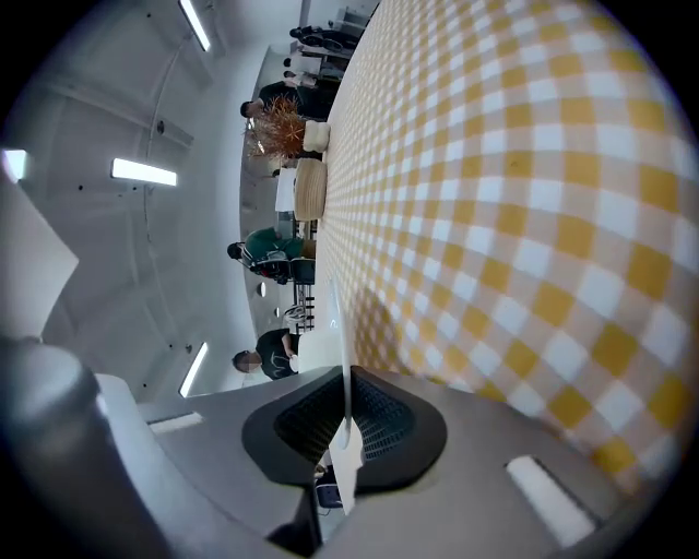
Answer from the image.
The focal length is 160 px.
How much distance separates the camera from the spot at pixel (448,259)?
Approx. 69 mm
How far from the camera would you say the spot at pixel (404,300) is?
Approx. 105 mm
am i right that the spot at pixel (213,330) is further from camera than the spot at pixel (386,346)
Yes
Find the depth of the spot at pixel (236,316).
Approx. 3570 mm
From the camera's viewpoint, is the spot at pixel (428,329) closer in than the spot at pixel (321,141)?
Yes
